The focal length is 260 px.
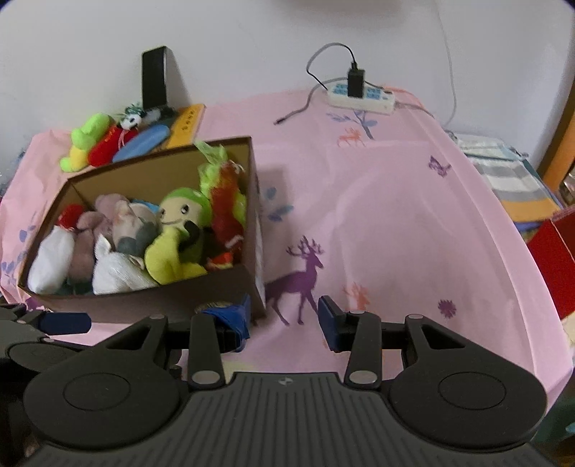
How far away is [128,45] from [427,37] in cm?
77.5

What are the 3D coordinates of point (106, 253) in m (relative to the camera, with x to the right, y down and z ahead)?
(-0.220, 0.023, 0.274)

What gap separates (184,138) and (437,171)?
0.511 metres

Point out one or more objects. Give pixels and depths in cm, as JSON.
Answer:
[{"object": "brown cardboard box", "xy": [157, 301], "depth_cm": 19.8}, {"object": "black phone", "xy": [155, 77], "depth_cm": 50.1}, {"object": "power strip", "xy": [362, 104], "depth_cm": 55.3}, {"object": "green-capped yellow doll", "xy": [179, 212], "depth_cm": 30.2}, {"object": "yellow box", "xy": [187, 120], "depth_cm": 57.9}]

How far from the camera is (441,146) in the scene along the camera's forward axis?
1.539ft

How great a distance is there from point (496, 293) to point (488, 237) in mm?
96

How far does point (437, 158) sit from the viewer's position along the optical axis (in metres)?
0.443

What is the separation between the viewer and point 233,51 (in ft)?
1.740

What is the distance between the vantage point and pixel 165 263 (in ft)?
0.817

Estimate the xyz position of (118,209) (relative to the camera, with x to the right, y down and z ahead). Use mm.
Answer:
(-194, -29, 264)

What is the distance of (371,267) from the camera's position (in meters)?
0.315

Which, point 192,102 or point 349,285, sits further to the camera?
point 192,102

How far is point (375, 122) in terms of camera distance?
53.1cm

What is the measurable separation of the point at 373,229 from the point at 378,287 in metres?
0.087

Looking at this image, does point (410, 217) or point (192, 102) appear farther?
point (192, 102)

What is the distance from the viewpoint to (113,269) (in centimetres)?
24.6

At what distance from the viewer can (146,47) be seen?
47.0 centimetres

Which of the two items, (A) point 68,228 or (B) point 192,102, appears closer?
(A) point 68,228
